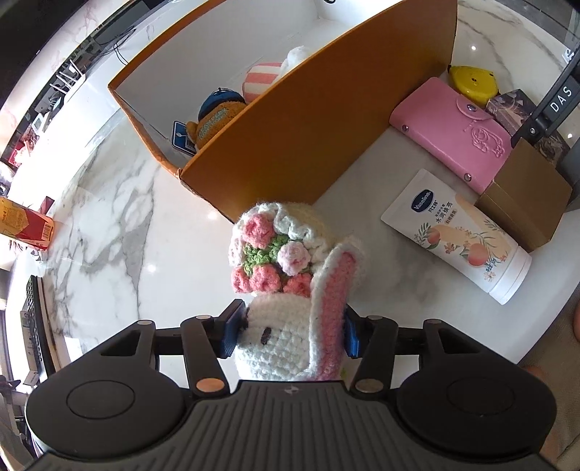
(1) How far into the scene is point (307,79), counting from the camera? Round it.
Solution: 12 centimeters
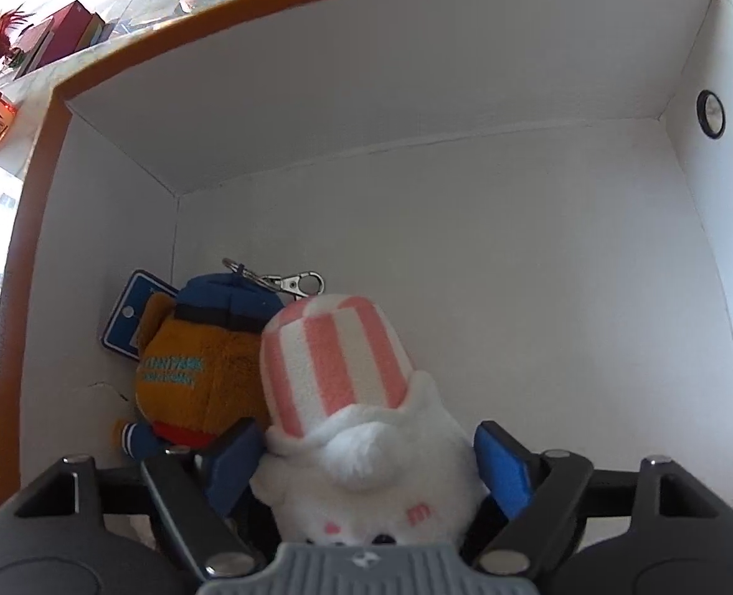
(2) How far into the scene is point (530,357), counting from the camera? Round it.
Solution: 18 centimeters
